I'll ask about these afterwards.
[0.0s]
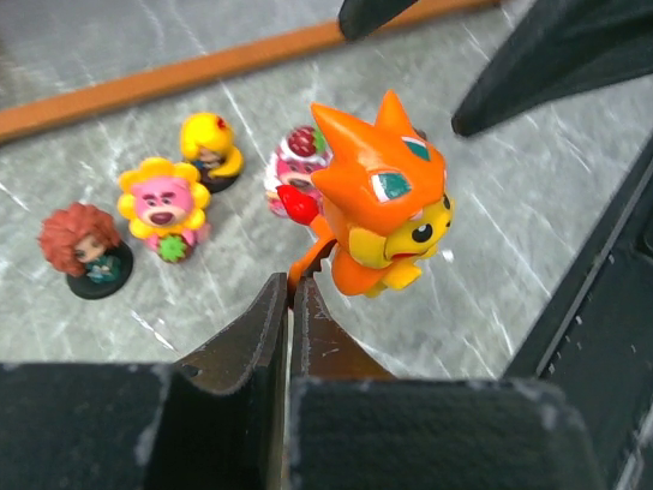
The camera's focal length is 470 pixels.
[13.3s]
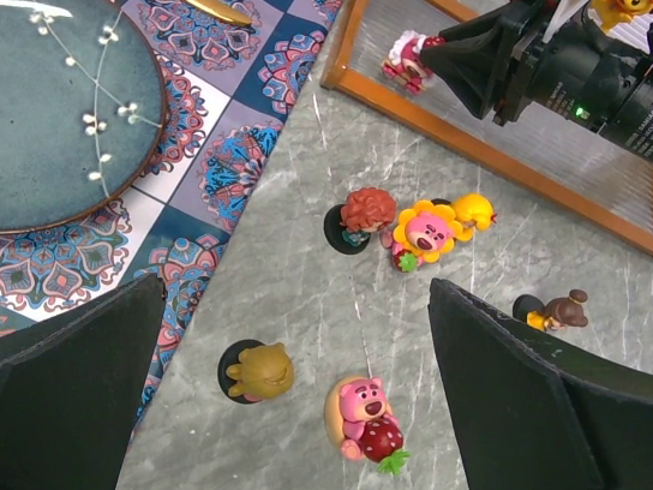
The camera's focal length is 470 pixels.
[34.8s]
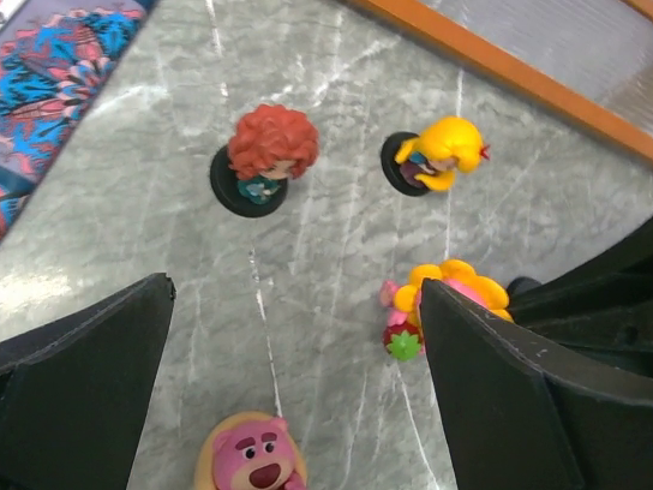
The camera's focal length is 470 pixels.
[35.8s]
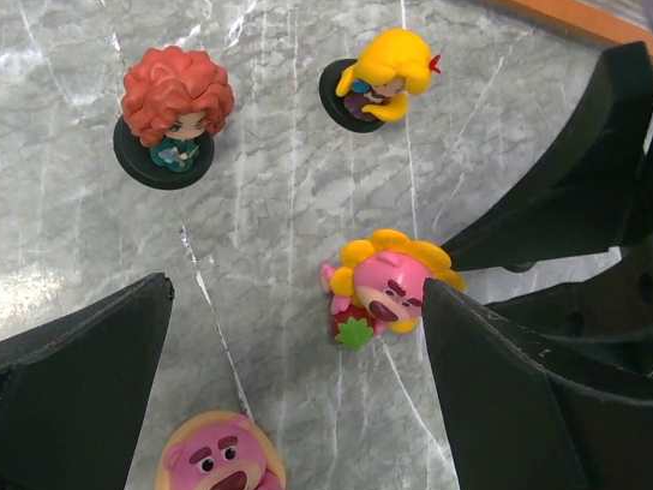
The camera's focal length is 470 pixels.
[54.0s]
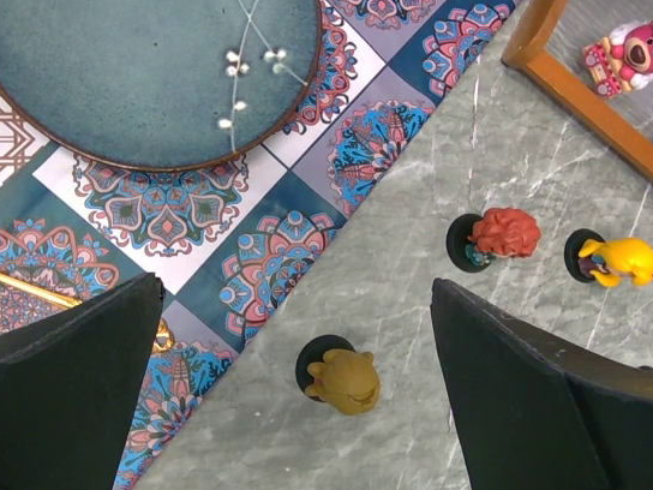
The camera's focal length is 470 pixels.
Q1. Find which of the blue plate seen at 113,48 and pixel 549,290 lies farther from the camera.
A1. pixel 549,290

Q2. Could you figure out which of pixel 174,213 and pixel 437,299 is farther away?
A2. pixel 174,213

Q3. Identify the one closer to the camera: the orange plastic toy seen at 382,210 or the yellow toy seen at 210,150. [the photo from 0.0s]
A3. orange plastic toy

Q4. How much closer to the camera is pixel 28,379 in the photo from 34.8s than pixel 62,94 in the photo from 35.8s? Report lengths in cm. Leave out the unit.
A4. 13.6

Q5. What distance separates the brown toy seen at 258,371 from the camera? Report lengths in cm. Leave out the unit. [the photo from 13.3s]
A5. 31.1

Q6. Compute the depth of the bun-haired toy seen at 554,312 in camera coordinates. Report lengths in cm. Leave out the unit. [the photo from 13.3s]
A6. 44.8

